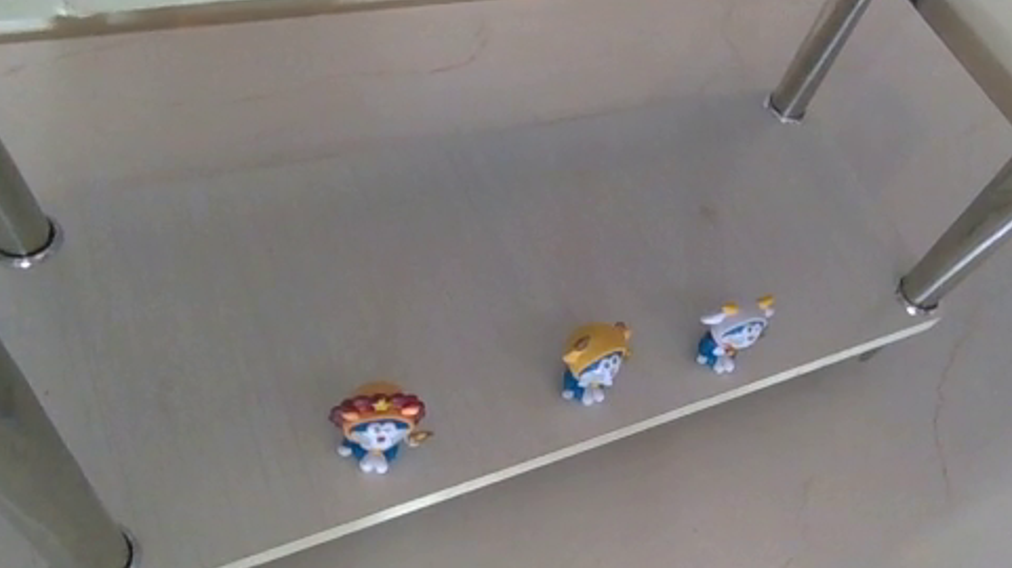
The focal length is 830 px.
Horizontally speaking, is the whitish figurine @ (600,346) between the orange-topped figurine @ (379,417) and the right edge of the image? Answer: Yes
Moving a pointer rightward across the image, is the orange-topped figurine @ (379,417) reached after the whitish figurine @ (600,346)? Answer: No
